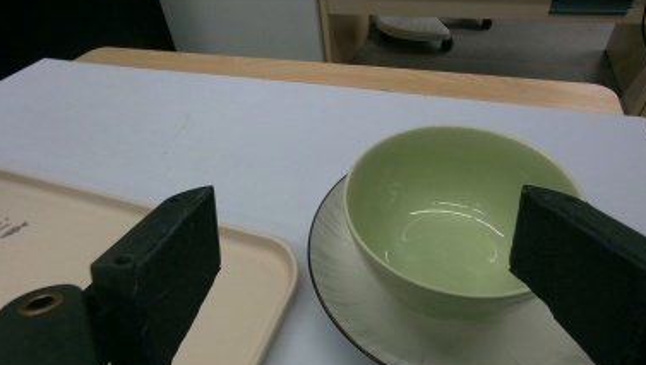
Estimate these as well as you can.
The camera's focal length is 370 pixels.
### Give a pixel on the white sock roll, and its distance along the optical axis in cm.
Not found.

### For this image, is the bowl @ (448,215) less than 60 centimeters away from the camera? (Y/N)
Y.

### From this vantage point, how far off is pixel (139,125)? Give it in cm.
41.6 centimeters.

